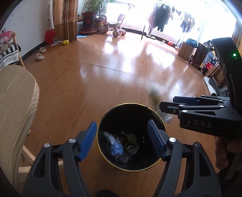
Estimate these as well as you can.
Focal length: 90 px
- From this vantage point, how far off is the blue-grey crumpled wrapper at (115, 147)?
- 16.0 in.
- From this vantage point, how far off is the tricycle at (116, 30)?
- 66.4 in.
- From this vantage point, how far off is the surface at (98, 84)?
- 29.0 in.
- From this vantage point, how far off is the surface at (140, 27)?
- 83.6 in.
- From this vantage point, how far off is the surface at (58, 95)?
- 23.8 in.
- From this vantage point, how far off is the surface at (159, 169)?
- 15.5 in.
